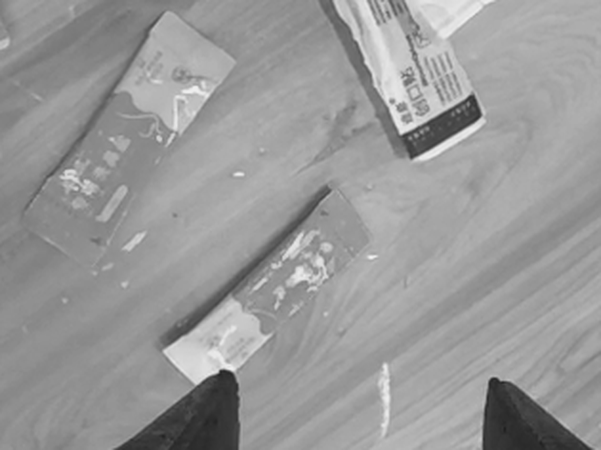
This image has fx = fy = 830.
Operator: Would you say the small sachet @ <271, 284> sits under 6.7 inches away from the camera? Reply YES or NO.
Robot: NO
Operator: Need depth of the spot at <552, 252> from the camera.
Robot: Roughly 11.9 inches from the viewpoint.
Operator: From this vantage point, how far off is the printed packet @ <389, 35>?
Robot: 10.2 inches, roughly.
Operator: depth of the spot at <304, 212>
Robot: Looks like 10.7 inches.
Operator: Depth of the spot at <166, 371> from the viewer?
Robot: Somewhere near 10.6 inches.
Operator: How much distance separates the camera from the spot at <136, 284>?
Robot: I'd estimate 10.2 inches.
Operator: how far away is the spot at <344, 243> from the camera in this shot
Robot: 10.8 inches, roughly.
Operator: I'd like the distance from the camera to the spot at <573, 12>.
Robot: About 11.3 inches from the camera.
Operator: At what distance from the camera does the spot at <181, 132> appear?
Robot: 10.1 inches, roughly.
